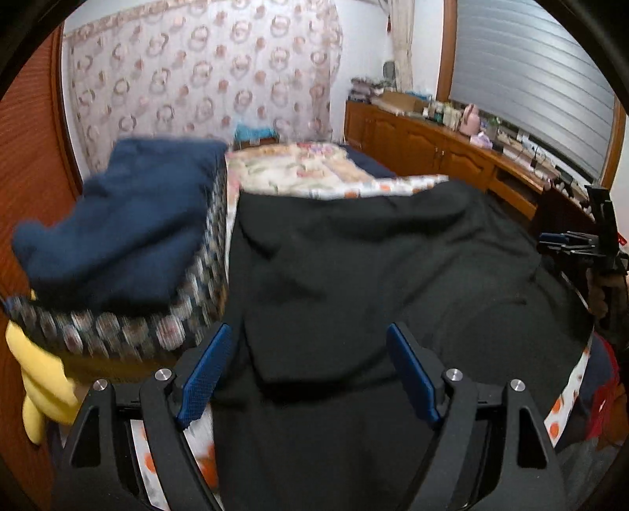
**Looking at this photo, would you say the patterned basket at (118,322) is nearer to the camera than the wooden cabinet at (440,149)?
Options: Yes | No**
Yes

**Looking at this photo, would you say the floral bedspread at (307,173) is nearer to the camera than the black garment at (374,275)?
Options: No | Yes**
No

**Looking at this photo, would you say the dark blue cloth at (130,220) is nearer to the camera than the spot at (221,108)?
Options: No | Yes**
Yes

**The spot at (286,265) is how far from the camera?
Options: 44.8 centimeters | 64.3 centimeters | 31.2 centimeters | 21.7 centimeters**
21.7 centimeters

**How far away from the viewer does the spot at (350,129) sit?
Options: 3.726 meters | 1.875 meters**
1.875 meters

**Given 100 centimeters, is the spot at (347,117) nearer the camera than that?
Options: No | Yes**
No

